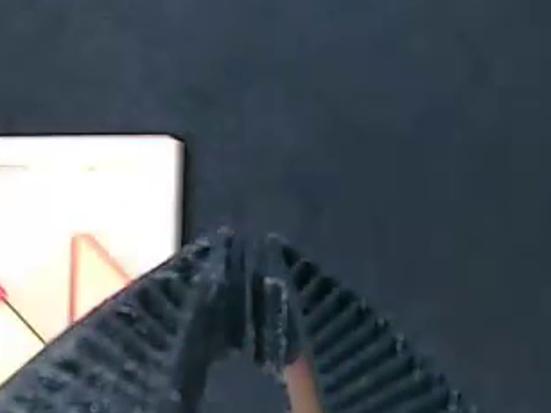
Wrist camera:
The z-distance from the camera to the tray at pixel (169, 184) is 300 mm.
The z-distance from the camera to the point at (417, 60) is 294 mm.
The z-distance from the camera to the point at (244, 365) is 303 mm.
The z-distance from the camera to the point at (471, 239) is 292 mm.
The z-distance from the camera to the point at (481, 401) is 293 mm.
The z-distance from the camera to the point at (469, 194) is 292 mm.
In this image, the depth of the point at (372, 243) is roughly 296 mm.
